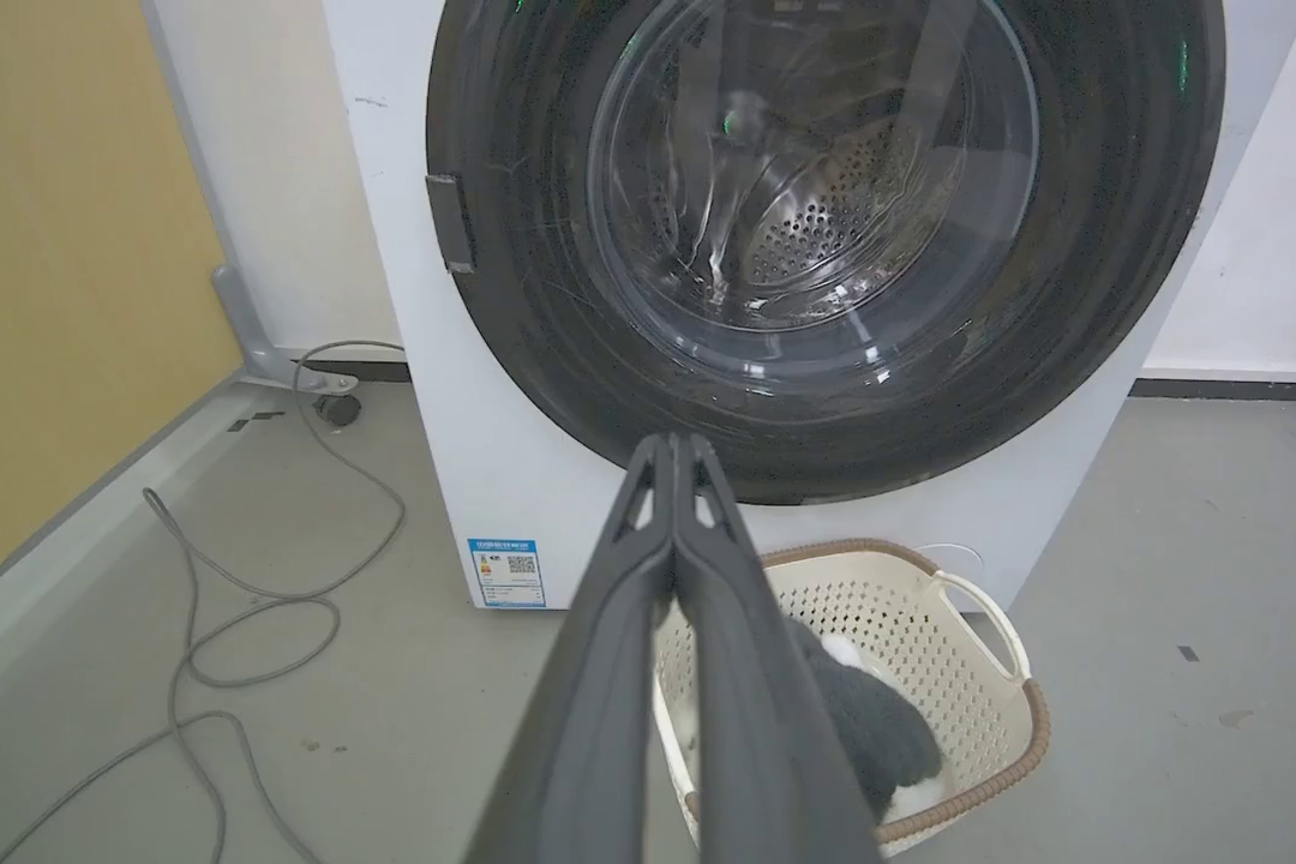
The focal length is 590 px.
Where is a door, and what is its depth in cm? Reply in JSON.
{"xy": [523, 360], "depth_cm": 44.4}
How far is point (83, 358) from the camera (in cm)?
72.3
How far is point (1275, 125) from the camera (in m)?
0.849
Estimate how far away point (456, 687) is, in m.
0.620
